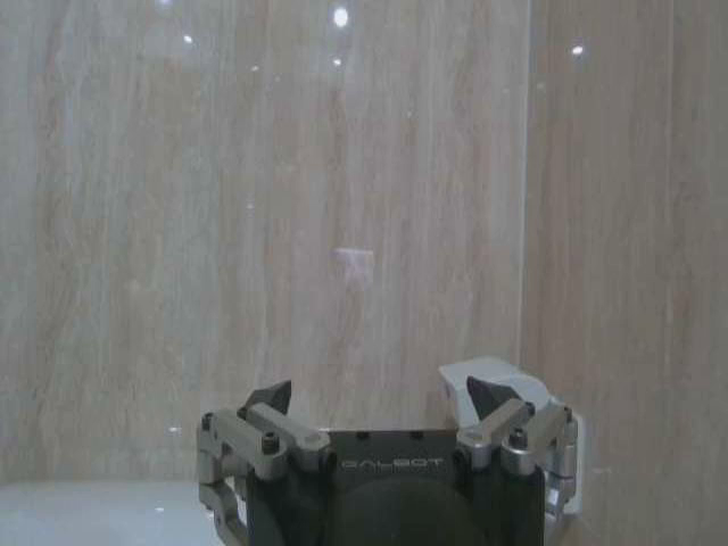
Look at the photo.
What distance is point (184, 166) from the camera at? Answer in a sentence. The range from the camera to point (184, 166) is 54.5 centimeters.
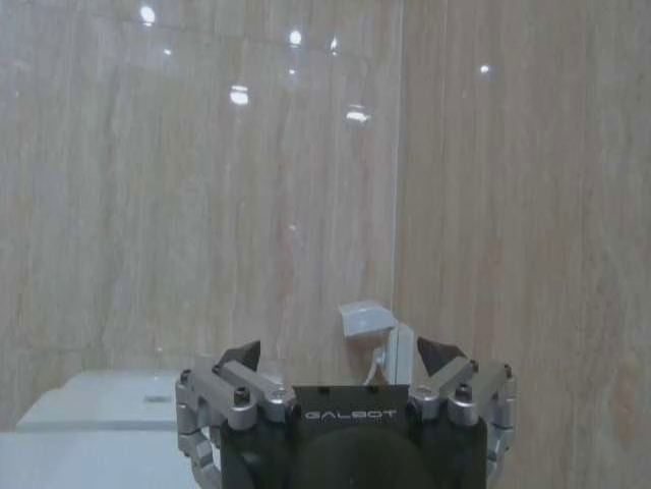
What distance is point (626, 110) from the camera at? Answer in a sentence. The range from the camera to point (626, 110) is 27.9 centimeters.
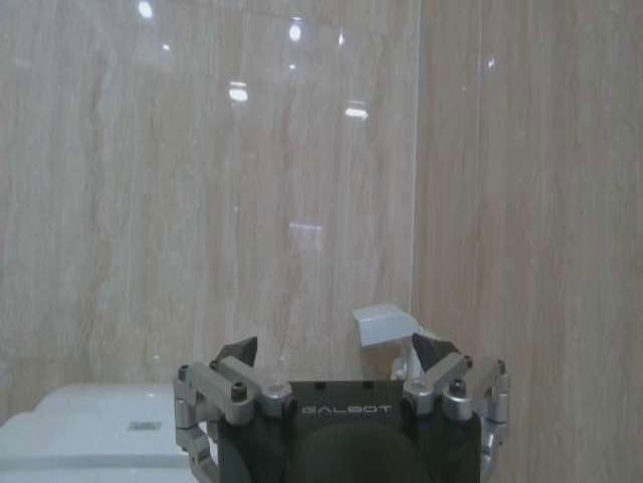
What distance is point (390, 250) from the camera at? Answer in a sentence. The range from the camera to point (390, 250) is 75.0 centimeters.
